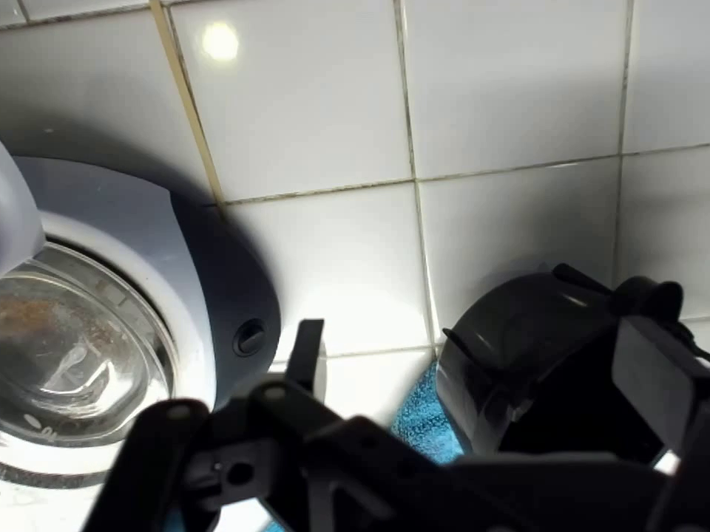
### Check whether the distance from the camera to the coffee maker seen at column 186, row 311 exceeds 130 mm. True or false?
True.

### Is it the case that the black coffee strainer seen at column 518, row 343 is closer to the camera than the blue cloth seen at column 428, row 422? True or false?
True.

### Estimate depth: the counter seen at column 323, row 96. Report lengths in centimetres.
29 cm.

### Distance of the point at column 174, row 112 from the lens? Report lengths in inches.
12 in.

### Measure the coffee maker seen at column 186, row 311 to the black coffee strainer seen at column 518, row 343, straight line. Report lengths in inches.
7 in.

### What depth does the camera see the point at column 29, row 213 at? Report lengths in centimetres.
24 cm.

